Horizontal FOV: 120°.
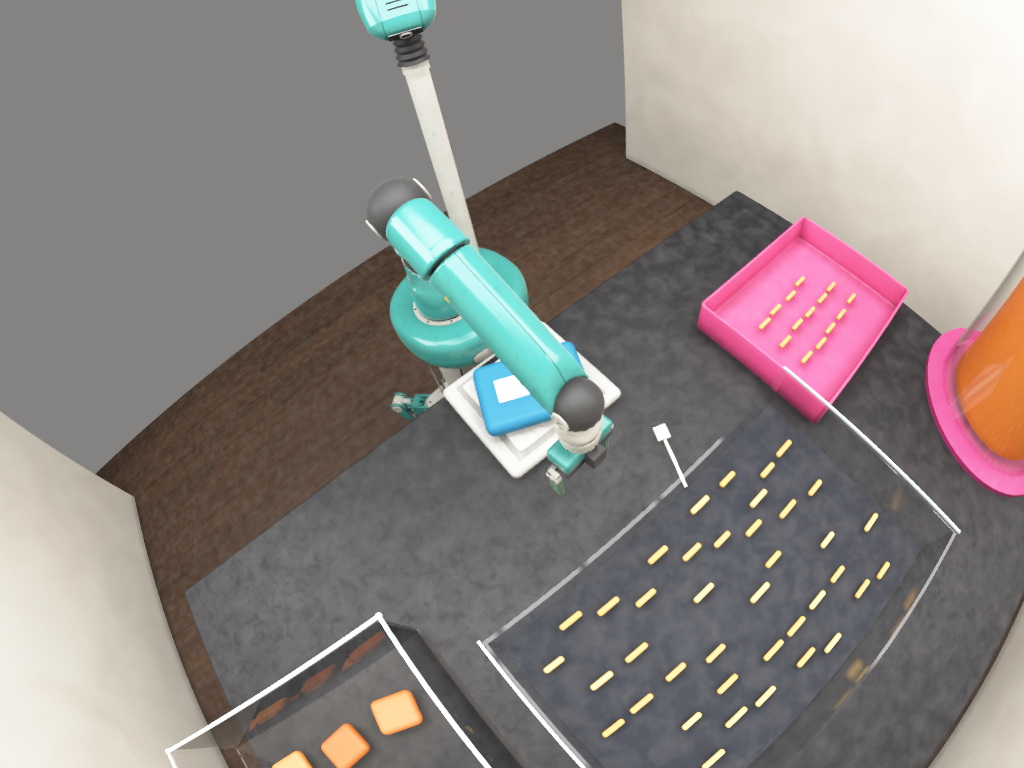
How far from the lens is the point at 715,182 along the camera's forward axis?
238.3 centimetres

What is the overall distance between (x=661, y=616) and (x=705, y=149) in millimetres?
2358

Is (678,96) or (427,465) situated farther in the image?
(678,96)

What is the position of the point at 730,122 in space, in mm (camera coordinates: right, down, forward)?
(1086, -1300, 2025)

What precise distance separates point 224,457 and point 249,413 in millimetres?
259

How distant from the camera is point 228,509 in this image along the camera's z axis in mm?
1946

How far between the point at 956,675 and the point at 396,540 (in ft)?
4.357

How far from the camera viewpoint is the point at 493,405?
1067 mm

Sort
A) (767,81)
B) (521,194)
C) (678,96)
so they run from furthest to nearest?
(521,194) > (678,96) > (767,81)

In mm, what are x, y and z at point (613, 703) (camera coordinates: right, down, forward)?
(191, 600, 770)

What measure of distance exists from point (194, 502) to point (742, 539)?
2313 millimetres

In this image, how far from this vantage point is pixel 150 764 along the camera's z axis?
0.974 m

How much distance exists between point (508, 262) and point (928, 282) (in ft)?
6.167

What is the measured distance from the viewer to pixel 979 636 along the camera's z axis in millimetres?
638

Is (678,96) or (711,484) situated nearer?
(711,484)

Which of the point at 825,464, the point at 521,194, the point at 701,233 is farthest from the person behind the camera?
the point at 521,194

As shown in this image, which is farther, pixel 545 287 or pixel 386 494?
pixel 545 287

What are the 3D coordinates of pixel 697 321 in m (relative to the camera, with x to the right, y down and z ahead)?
(0.484, -0.163, 1.207)

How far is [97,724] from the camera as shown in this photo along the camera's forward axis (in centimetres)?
89.8

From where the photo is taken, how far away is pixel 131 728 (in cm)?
102.6

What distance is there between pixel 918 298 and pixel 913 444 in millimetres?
1271

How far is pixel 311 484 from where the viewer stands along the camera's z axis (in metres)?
1.958

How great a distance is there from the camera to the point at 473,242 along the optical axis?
1270mm
